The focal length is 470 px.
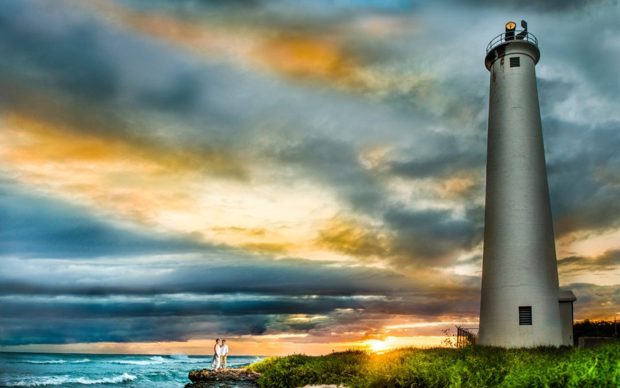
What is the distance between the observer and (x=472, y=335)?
80.5ft

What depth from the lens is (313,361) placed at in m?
20.2

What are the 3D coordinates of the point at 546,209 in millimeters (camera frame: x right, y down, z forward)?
(10574, 692, 21062)

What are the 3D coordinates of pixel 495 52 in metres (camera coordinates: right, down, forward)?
(9.09, -6.91, 23.09)

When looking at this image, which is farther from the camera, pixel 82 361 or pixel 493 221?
pixel 82 361

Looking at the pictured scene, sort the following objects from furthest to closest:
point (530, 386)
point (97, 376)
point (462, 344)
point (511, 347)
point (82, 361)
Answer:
1. point (82, 361)
2. point (97, 376)
3. point (462, 344)
4. point (511, 347)
5. point (530, 386)

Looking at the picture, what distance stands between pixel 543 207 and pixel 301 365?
1258cm

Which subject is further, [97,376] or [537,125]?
[97,376]

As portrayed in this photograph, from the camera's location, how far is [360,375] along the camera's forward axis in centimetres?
1469

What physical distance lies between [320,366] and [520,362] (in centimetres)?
724

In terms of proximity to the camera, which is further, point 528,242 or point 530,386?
point 528,242

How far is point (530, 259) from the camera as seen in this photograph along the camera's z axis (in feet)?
66.4

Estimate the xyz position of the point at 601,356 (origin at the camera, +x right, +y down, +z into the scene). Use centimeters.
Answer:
(624, 348, 1010)

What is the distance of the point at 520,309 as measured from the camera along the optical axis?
20.1 metres

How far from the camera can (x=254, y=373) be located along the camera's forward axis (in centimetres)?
2266

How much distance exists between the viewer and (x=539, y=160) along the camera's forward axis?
21.4 meters

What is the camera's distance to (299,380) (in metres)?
17.2

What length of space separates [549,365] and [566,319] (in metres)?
12.0

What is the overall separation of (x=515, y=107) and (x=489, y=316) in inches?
377

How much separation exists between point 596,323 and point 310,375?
19.2 meters

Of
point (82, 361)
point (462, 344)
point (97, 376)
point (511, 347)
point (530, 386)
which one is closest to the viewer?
point (530, 386)

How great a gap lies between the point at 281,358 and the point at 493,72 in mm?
17872

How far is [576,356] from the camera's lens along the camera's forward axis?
11.4m
